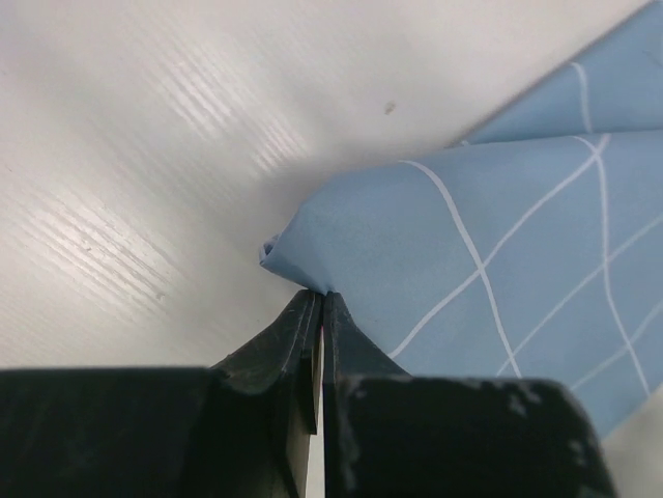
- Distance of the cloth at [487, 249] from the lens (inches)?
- Close to 8.2 in.
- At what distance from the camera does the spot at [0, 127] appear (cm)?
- The spot at [0, 127] sits about 17.2 cm away.
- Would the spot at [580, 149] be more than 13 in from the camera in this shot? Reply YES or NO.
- NO
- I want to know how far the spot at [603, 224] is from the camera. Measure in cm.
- I'd estimate 23.4 cm.
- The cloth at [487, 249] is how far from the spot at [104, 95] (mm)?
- Somewhere around 196 mm.
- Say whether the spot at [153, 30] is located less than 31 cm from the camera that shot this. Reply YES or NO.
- YES
